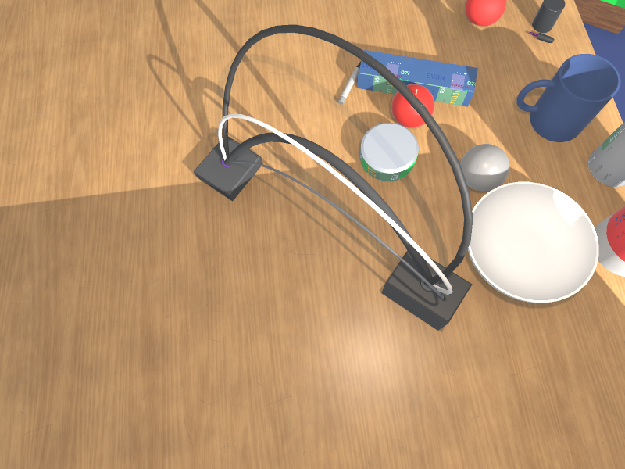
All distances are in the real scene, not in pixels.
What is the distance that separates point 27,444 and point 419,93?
0.717 metres

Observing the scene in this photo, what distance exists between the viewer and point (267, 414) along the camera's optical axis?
0.592 metres

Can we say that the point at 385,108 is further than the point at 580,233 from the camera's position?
Yes

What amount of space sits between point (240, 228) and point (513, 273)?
0.393 m

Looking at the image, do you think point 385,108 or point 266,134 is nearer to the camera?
point 266,134

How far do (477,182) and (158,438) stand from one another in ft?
1.789

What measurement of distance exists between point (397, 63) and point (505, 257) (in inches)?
13.35

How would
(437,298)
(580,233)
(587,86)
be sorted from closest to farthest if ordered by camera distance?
1. (437,298)
2. (580,233)
3. (587,86)

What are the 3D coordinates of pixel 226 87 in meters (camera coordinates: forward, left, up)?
(0.638, 0.120, 0.205)

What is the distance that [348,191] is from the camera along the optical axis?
0.692 m

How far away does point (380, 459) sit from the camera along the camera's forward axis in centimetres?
56.8

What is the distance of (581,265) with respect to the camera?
60.9cm

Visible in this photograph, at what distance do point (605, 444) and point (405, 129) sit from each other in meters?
0.483

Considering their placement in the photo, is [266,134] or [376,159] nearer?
[266,134]

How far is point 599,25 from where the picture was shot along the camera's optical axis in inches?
71.54

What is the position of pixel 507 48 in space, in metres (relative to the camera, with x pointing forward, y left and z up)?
(0.763, -0.325, 0.309)

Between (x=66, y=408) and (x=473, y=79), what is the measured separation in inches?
29.34

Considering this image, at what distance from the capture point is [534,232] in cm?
65.0

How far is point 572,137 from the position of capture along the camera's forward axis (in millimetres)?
693

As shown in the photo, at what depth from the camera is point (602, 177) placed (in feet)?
2.164

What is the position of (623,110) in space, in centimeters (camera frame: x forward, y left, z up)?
(170.8, -115.8, 46.2)

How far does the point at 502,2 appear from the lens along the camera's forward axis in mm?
735

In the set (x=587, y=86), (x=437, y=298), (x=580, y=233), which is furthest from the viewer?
(x=587, y=86)
